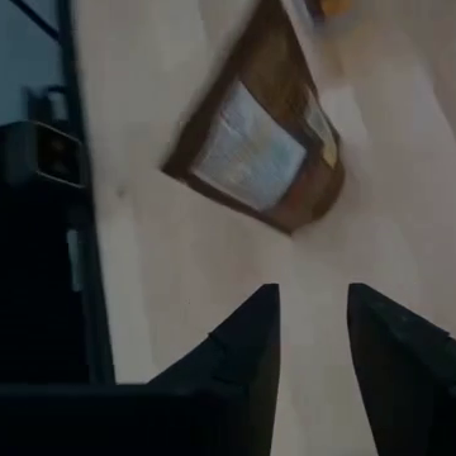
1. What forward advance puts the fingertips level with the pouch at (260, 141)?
7.5 cm
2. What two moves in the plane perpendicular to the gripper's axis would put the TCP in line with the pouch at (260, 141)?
left by 1.7 cm, up by 3.0 cm
